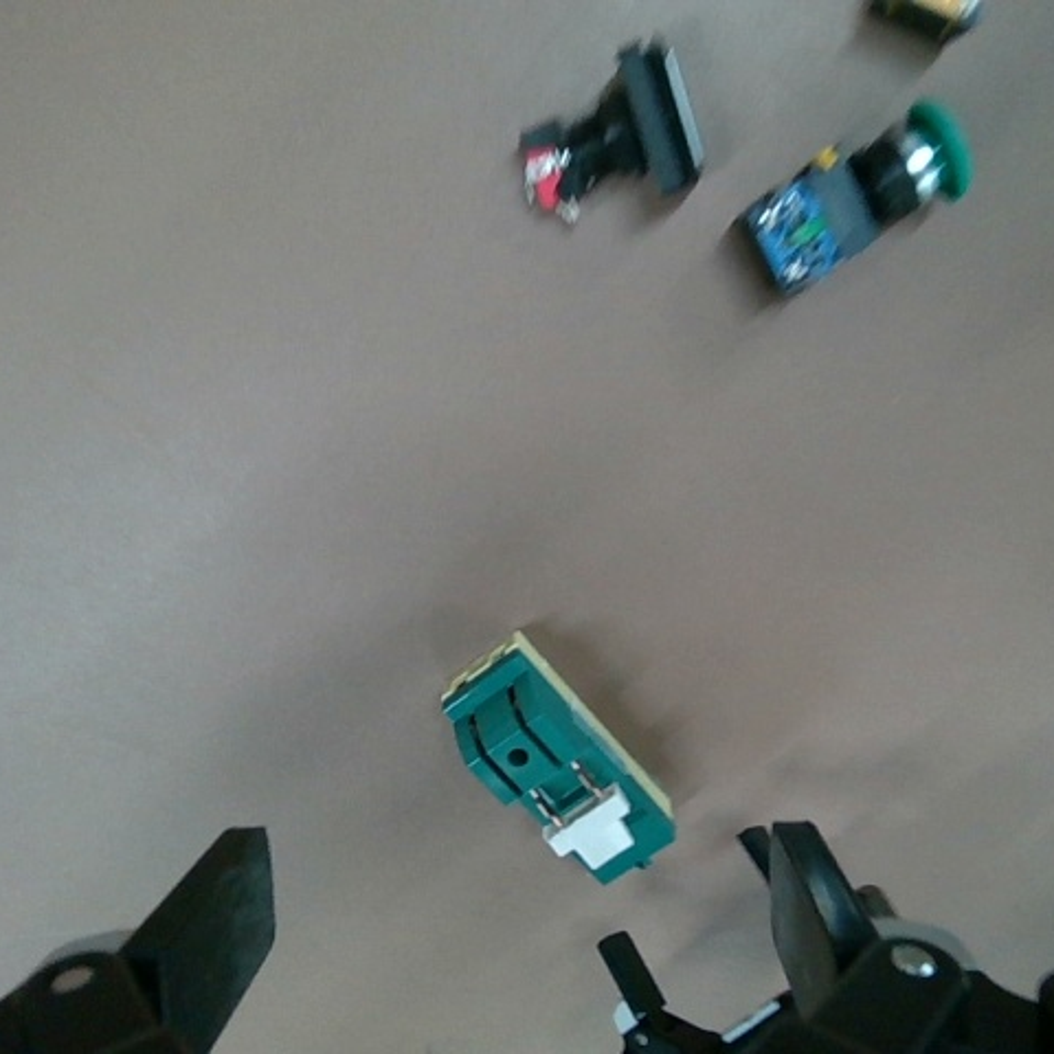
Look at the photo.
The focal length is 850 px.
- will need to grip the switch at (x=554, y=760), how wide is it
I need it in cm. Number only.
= 5.2
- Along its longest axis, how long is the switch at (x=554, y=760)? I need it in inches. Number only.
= 4.9
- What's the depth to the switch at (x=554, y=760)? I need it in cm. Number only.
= 35.5
